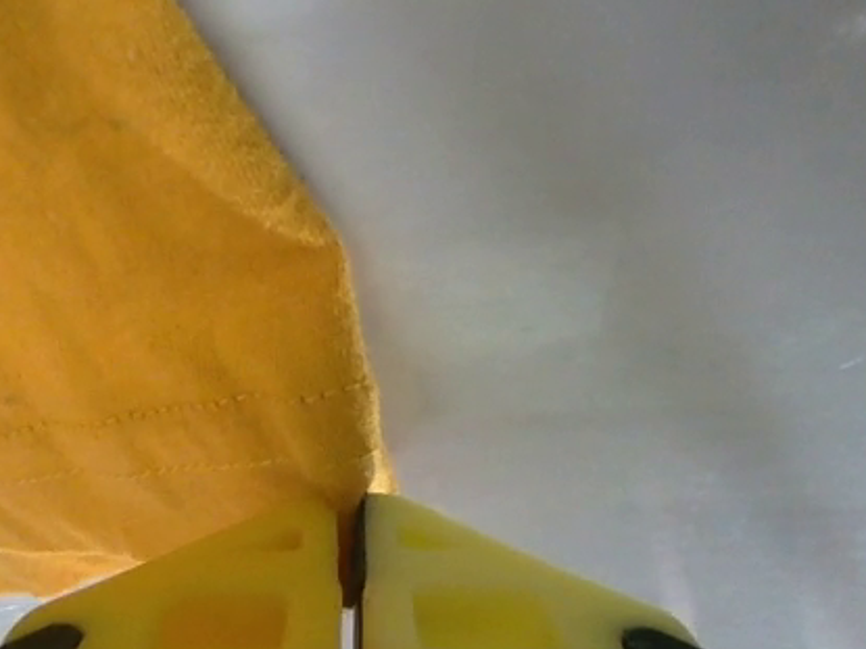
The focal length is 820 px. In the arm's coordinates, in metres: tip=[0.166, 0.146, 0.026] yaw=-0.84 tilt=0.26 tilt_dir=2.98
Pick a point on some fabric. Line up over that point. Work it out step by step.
Fabric: pixel (19, 330)
Going straight down, the gripper lands at: (370, 473)
Offset right in the image ≈ -0.047 m
Offset up in the image ≈ 0.012 m
Image right, in the arm's axes = (cos(yaw), sin(yaw)) = (cos(-0.84), sin(-0.84)) = (0.667, -0.745)
Image up, in the arm's axes = (-sin(yaw), cos(yaw)) = (0.745, 0.667)
Move = offset right × image right + offset up × image up = -0.047 × (0.667, -0.745) + 0.012 × (0.745, 0.667) = (-0.022, 0.043) m
Goal = tip + move = (0.166, 0.146) + (-0.022, 0.043) = (0.144, 0.189) m
Length of the move = √((-0.022)² + 0.043²) = 0.048 m
Lined up before the move (within 0.02 m)? 0.048 ≥ 0.02, so no
